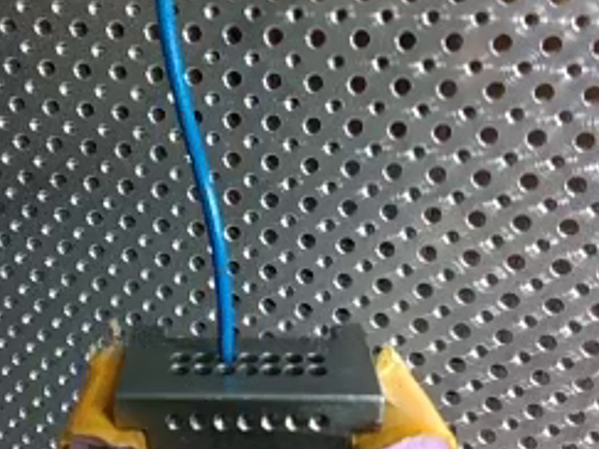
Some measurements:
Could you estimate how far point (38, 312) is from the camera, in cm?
approx. 43.3cm
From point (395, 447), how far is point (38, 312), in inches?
approx. 14.4in
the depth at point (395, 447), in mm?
approx. 112mm
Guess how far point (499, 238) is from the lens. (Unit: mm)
approx. 363mm
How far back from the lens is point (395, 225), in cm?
approx. 36.9cm
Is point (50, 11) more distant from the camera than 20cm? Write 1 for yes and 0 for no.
1
